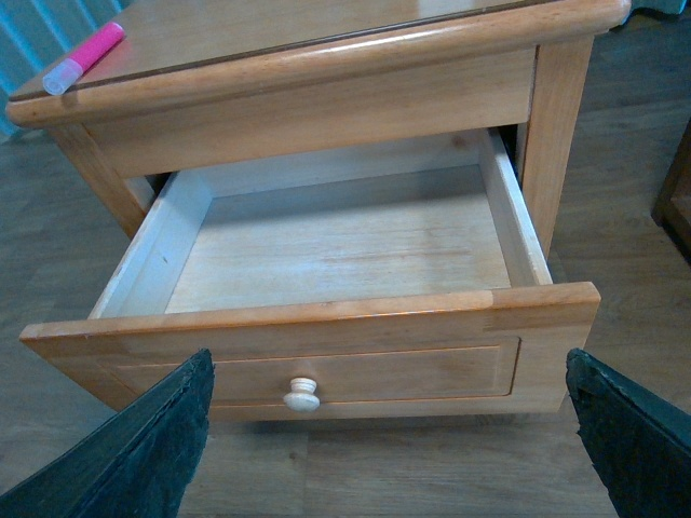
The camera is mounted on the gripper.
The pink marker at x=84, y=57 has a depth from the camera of 366 millimetres.
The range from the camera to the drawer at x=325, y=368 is 292 millimetres.
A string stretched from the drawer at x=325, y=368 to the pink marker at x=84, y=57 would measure 334 millimetres.
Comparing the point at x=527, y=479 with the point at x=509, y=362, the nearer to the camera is the point at x=509, y=362.
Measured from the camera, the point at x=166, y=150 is 382 millimetres away.
